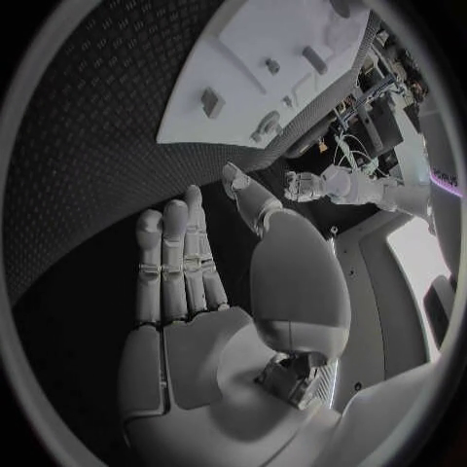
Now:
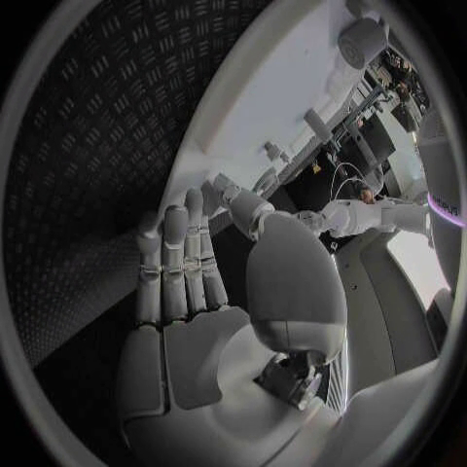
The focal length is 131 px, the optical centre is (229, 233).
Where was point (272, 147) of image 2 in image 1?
[272, 61]
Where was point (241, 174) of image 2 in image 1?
[246, 97]
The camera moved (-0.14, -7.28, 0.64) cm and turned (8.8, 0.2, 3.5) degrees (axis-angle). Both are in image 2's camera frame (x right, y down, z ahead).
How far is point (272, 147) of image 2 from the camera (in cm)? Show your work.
In image 1: (272, 61)
Lens distortion: too large to triangulate
Depth ~ 10.4 cm
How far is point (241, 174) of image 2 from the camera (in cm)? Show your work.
In image 1: (246, 97)
Lens distortion: too large to triangulate
Depth ~ 17.0 cm
